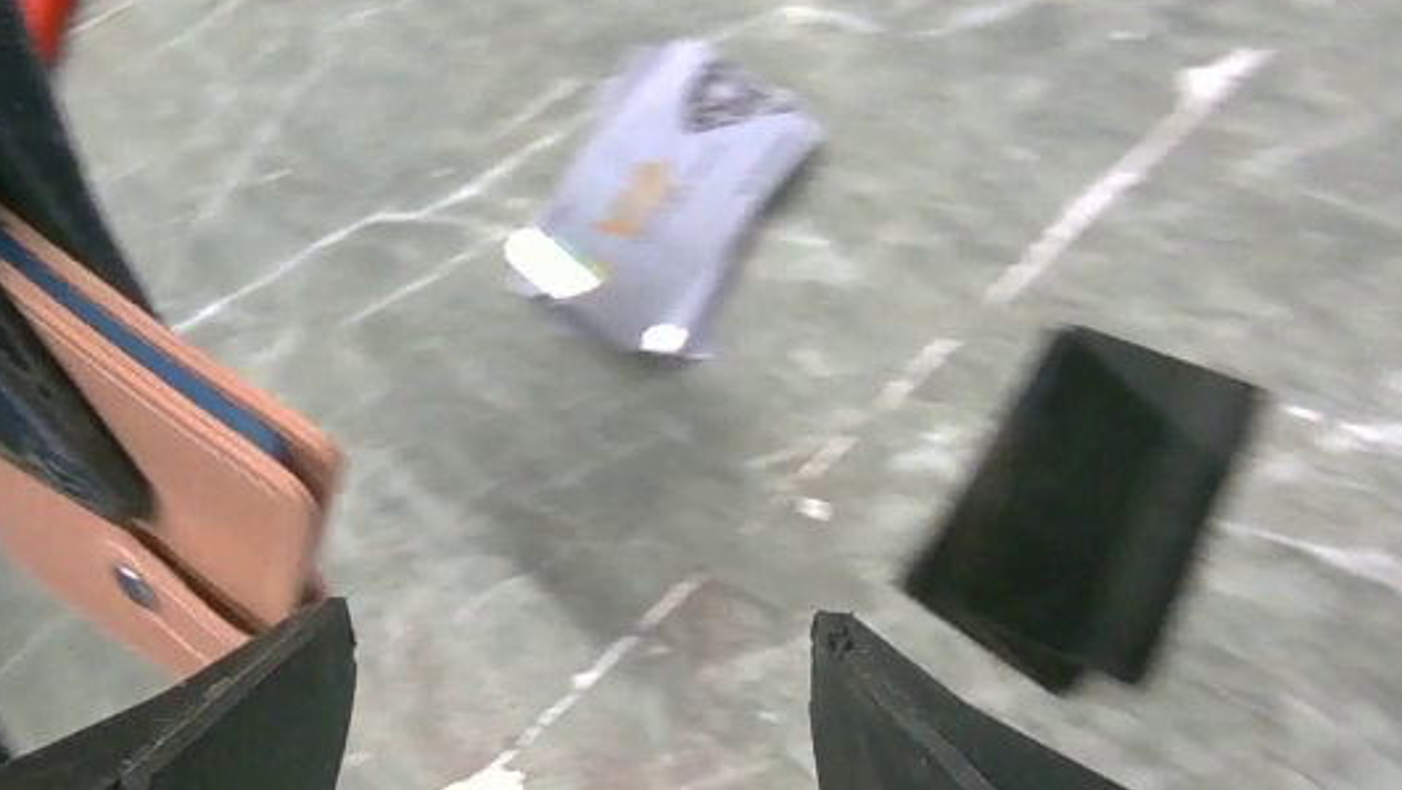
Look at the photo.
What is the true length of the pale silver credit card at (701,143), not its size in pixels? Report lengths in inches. 3.5in or so.
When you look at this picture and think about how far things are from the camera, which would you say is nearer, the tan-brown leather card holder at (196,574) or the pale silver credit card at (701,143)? The tan-brown leather card holder, I think.
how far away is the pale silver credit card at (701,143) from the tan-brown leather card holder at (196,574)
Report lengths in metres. 0.216m or so.
